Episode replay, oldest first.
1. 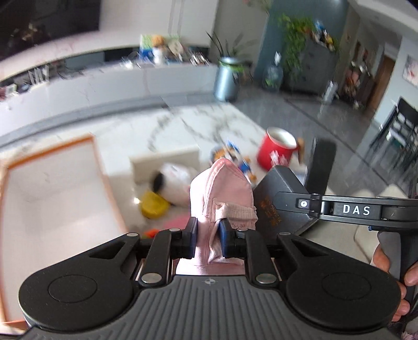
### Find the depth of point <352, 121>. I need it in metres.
2.57 metres

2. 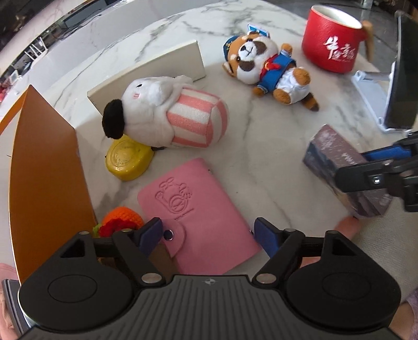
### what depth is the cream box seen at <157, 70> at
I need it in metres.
0.21 metres

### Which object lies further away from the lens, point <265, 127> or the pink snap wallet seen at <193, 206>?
point <265, 127>

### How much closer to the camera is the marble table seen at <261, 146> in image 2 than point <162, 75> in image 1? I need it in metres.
1.41 metres

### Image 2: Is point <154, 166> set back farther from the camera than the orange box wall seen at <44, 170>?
yep

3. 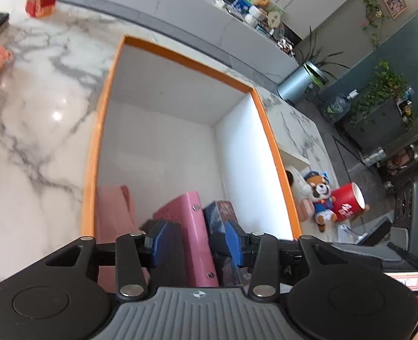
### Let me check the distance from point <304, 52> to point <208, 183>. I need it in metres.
2.10 metres

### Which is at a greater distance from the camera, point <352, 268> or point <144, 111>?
point <144, 111>

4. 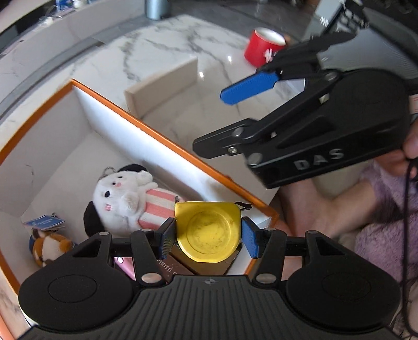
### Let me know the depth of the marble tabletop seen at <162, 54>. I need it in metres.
0.40 metres

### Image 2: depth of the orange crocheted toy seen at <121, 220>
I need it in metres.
0.14 metres

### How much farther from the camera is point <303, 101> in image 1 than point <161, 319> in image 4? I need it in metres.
2.43 metres

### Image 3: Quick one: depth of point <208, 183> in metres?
0.34 metres

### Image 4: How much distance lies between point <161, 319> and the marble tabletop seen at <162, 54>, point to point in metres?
0.50 metres

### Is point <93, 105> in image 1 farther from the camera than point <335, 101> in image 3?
nope

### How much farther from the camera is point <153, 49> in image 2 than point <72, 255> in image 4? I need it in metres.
0.24 metres

